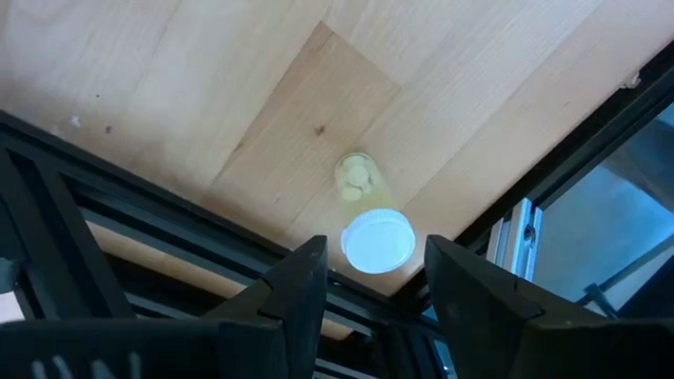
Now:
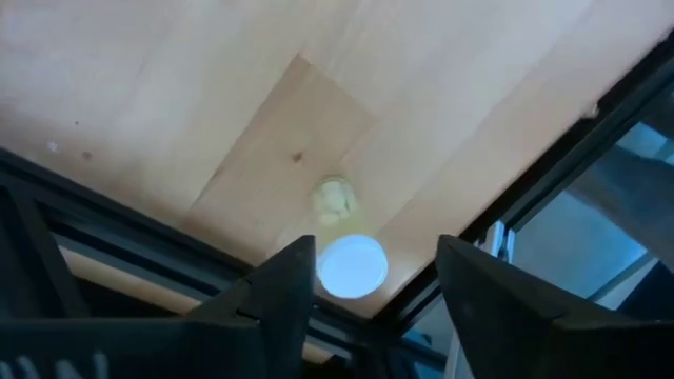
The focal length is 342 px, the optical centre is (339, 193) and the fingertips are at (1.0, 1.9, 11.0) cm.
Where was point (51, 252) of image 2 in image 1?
[80, 228]
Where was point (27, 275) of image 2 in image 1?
[59, 248]
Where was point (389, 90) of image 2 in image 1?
[416, 58]
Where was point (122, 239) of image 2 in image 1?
[147, 214]
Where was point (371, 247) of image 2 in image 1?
[395, 223]
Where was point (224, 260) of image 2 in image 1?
[245, 236]
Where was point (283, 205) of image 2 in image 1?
[305, 181]
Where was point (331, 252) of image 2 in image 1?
[356, 227]
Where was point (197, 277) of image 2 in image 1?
[219, 252]
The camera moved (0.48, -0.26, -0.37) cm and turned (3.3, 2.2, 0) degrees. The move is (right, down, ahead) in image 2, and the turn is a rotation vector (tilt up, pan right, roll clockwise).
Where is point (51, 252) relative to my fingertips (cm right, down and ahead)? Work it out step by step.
In image 1: (80, 228)
Lens distortion: small
With the camera's turn undone = (80, 228) rotated by (-3.3, -2.2, 0) degrees = (57, 249)
Disparity in x = 57 - 51 = 6 px, too small to triangulate
Depth: about 12.5 cm
Right of the camera: about -10.7 cm
Down from the camera: about 2.2 cm
From the fingertips = (right, down, depth) - fingertips = (-10.7, 2.2, 12.5) - (1.0, 1.9, 11.0) = (-11.7, 0.3, 1.5) cm
Between the fingers? no
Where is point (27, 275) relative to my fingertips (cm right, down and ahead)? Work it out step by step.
In image 1: (59, 248)
Lens distortion: small
With the camera's turn undone = (59, 248) rotated by (-3.3, -2.2, 0) degrees = (33, 271)
Disparity in x = 33 - 27 = 6 px, too small to triangulate
Depth: about 11.6 cm
Right of the camera = (x - centre x) * depth / focal length = (27 - 339) * 11.6 / 342 = -10.6 cm
Down from the camera = (y - centre y) * depth / focal length = (275 - 193) * 11.6 / 342 = 2.8 cm
From the fingertips = (right, down, depth) - fingertips = (-10.6, 2.8, 11.6) - (1.0, 1.9, 11.0) = (-11.6, 0.9, 0.6) cm
Between the fingers? no
